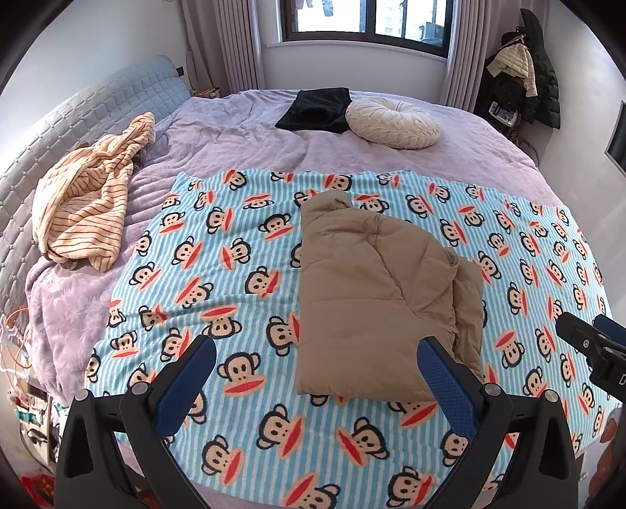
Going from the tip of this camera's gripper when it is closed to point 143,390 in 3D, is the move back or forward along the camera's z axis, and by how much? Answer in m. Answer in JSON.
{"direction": "back", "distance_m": 0.067}

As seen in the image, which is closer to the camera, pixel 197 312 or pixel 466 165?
pixel 197 312

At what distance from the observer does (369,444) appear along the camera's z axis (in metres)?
0.275

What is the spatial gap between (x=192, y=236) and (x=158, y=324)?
222mm

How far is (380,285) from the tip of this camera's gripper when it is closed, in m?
0.212

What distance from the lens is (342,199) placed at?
16.78 inches

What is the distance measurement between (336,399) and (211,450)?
0.217 meters

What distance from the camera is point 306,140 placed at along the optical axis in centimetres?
79.2

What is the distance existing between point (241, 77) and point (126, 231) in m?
1.621

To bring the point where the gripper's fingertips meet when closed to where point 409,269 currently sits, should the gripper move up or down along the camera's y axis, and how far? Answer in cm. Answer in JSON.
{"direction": "up", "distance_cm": 3.3}

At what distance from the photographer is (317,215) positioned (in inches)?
17.20

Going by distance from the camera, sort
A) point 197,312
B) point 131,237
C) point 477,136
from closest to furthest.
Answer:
point 197,312
point 131,237
point 477,136

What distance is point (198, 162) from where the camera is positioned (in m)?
0.774

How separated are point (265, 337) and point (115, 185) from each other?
644 millimetres

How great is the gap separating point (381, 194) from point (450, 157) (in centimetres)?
40.2

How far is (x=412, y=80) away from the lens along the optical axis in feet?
4.448

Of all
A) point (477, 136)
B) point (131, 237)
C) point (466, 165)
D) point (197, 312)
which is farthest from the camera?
point (477, 136)

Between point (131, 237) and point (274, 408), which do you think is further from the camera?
point (131, 237)

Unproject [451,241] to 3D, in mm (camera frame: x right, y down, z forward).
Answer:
(317, -60, 497)

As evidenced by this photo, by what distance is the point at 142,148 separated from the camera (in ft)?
2.109

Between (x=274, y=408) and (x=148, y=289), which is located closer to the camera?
(x=274, y=408)

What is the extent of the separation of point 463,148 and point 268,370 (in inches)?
40.38

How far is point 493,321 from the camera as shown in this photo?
382 millimetres

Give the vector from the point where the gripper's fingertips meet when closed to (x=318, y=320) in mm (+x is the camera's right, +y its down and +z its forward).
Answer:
(5, 36, 190)

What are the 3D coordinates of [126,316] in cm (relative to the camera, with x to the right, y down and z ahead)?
(-39.9, 10.2, 38.9)

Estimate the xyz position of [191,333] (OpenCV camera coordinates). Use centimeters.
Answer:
(-23.2, 12.4, 40.0)

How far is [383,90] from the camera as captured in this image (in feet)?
4.876
